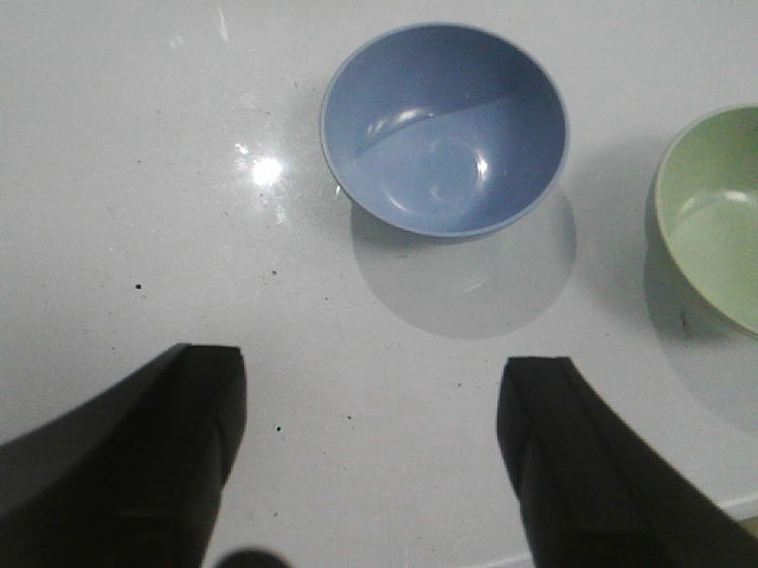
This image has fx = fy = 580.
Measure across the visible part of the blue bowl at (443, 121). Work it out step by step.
Actual size ≈ 13.2 cm
Edge pixels: (321, 130), (566, 130)
Size in pixels = 566 - 321 = 245 px
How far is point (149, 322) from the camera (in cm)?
33.1
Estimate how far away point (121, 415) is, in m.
0.083
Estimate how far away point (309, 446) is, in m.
0.307
